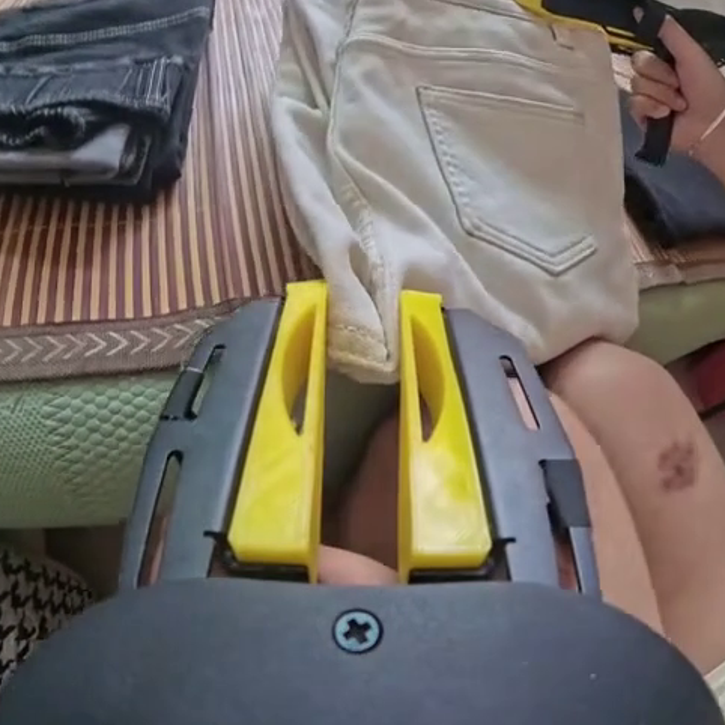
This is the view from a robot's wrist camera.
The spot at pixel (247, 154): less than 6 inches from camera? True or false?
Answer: false
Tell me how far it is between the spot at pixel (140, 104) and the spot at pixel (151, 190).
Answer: 2.8 inches
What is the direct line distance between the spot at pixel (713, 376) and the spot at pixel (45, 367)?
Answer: 64.9 inches
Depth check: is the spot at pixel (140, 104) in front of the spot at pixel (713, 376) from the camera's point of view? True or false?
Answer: true
